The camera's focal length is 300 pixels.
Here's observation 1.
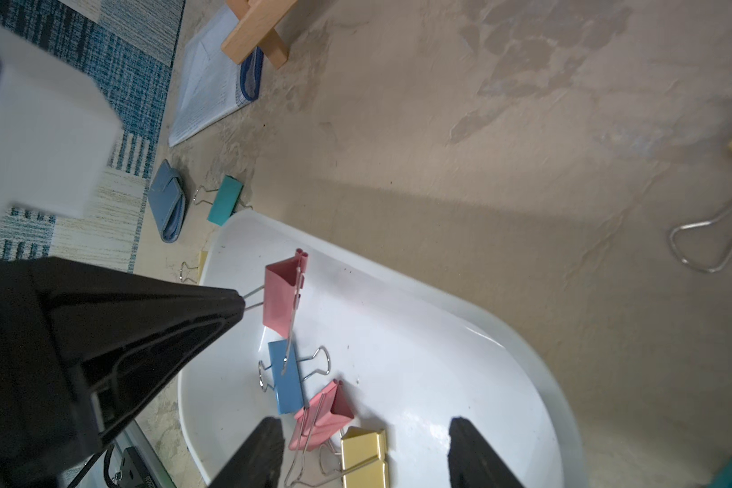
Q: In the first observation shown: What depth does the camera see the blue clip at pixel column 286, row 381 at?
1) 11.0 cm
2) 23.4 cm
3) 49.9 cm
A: 2
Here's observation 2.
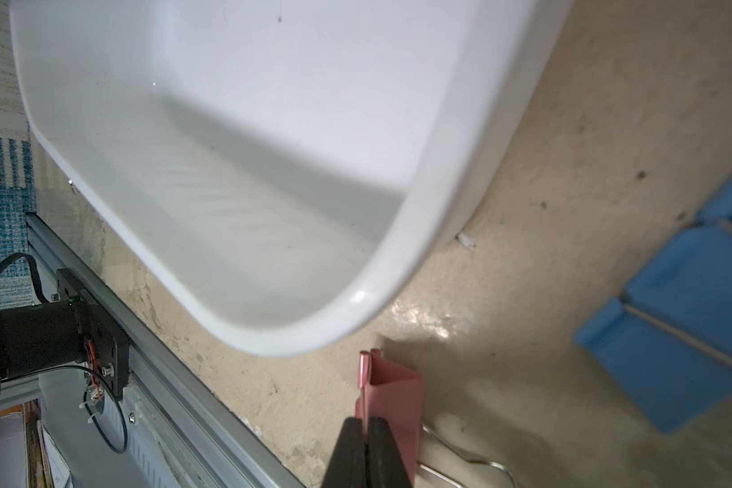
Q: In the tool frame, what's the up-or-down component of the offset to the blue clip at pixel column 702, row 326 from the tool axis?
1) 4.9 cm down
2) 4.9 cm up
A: 2
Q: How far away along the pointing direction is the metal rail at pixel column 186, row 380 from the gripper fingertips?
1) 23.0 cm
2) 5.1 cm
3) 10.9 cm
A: 3
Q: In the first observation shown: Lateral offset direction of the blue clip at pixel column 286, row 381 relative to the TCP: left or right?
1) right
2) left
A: 2
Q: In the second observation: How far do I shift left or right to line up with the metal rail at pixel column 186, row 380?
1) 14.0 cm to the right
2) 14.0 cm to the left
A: 2
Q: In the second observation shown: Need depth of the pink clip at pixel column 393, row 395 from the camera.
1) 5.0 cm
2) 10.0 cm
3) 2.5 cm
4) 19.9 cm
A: 2
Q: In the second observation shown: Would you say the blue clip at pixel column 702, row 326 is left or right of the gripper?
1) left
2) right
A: 2
